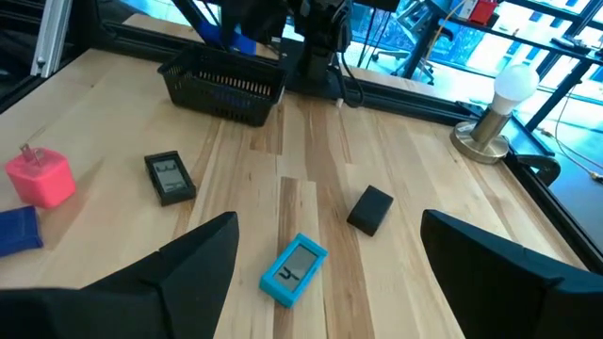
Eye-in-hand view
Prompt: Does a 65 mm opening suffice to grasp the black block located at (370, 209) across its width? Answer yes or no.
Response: yes

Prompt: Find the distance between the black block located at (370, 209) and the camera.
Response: roughly 35.2 cm

